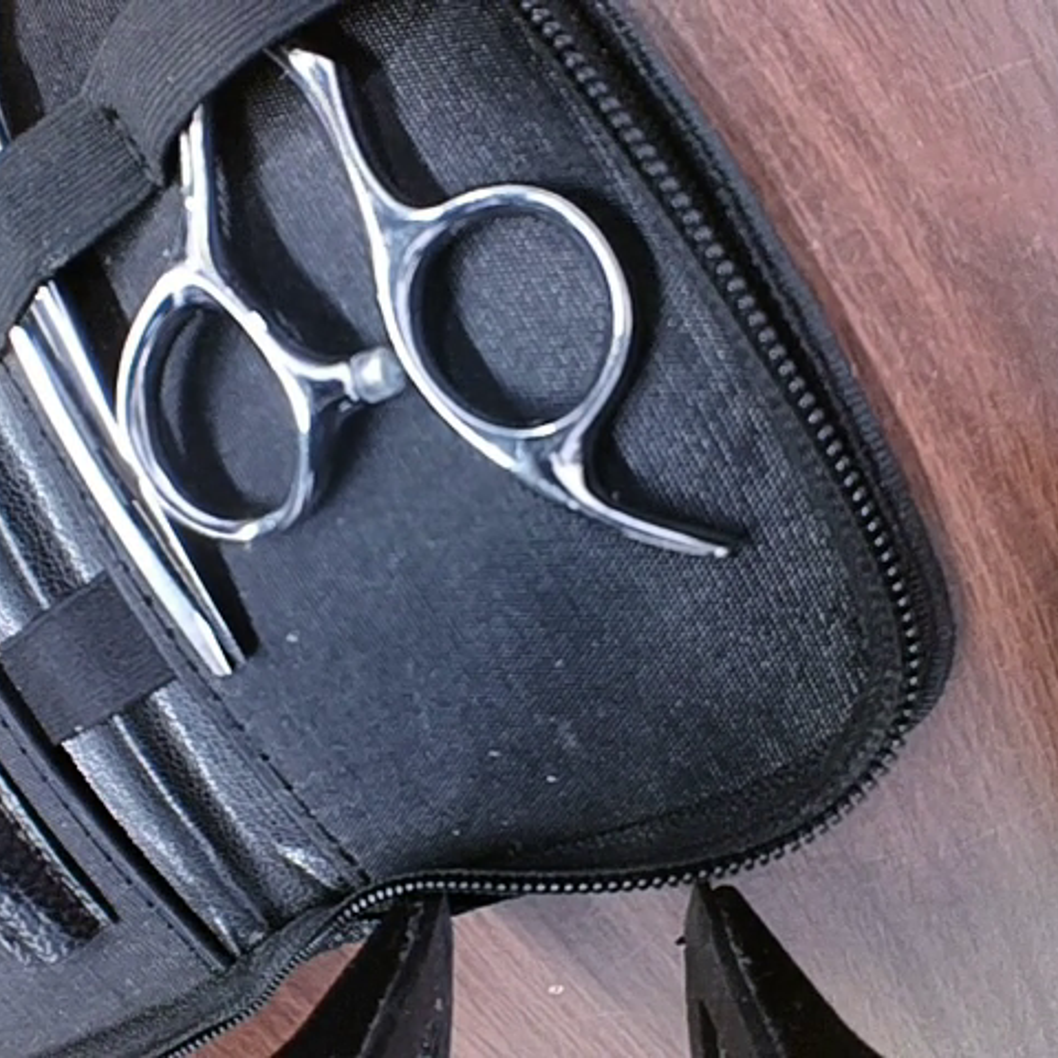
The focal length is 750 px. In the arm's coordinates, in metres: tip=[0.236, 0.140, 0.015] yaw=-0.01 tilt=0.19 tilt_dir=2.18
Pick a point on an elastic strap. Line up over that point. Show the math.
Elastic strap: at (71, 177)
Going straight down, the gripper lands at: (574, 885)
Error right in the image: about -0.055 m
Error up in the image: about 0.098 m
Image right, in the arm's axes = (cos(yaw), sin(yaw)) = (cos(-0.01), sin(-0.01)) = (1.000, -0.010)
Image up, in the arm's axes = (-sin(yaw), cos(yaw)) = (0.010, 1.000)
Move = error right * image right + error up * image up = -0.055 * (1.000, -0.010) + 0.098 * (0.010, 1.000) = (-0.054, 0.099) m
Target = tip + move = (0.236, 0.140) + (-0.054, 0.099) = (0.182, 0.239) m
Length of the move = sqrt((-0.054)^2 + 0.099^2) = 0.113 m
Lined up before the move (within 0.02 m)? 0.113 >= 0.02, so no
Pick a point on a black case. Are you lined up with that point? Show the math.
Black case: at (492, 699)
Going straight down, the gripper lands at: (574, 885)
Error right in the image: about -0.008 m
Error up in the image: about 0.036 m
Image right, in the arm's axes = (cos(yaw), sin(yaw)) = (cos(-0.01), sin(-0.01)) = (1.000, -0.010)
Image up, in the arm's axes = (-sin(yaw), cos(yaw)) = (0.010, 1.000)
Move = error right * image right + error up * image up = -0.008 * (1.000, -0.010) + 0.036 * (0.010, 1.000) = (-0.008, 0.036) m
Target = tip + move = (0.236, 0.140) + (-0.008, 0.036) = (0.228, 0.176) m
Length of the move = sqrt((-0.008)^2 + 0.036^2) = 0.037 m
Lined up (within 0.02 m)? 0.037 >= 0.02, so no
